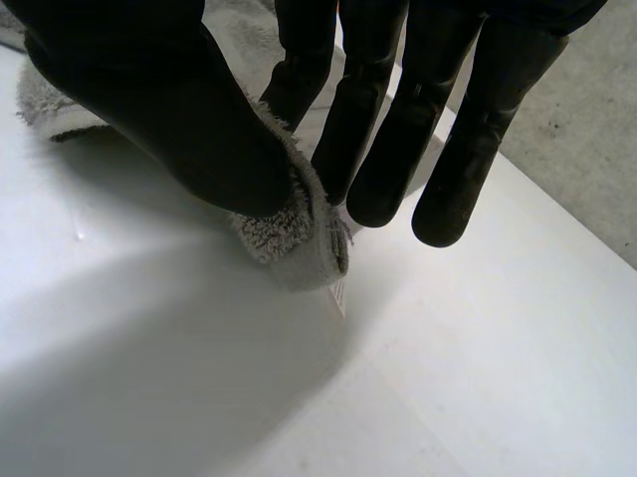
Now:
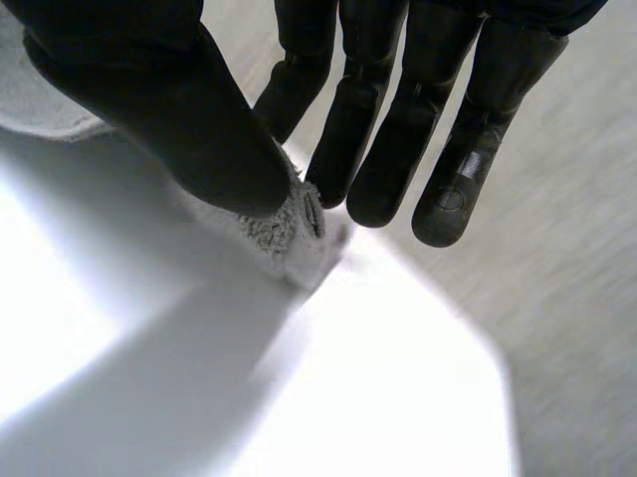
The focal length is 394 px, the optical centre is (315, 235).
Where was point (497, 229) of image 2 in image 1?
out of view
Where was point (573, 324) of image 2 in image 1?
out of view
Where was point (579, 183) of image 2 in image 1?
out of view
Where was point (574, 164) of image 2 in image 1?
out of view
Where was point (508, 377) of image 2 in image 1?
out of view
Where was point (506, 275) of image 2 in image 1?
out of view
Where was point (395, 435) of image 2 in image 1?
out of view
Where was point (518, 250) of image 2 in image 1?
out of view
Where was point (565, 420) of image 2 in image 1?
out of view
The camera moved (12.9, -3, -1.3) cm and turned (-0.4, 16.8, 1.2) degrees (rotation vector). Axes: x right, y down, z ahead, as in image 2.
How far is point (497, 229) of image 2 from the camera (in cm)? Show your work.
Match in image 1: out of view, so can't triangulate
Depth by eye ≈ 60.6 cm
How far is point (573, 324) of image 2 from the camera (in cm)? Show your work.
Match in image 1: out of view, so can't triangulate
Depth by eye ≈ 60.6 cm
